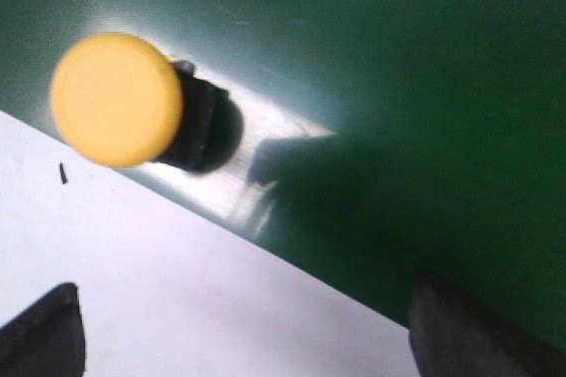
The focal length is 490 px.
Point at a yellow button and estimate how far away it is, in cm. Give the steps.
Pixel: (117, 94)
Edges: (116, 33), (116, 166)
Apparent span = 166 - 33 = 133 px
Actual span: about 3.0 cm
Depth = focal length * actual span / apparent span = 490 * 3.0 / 133 = 11.1 cm
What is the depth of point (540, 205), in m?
0.197
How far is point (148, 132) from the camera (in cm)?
11.1
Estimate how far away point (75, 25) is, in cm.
21.9
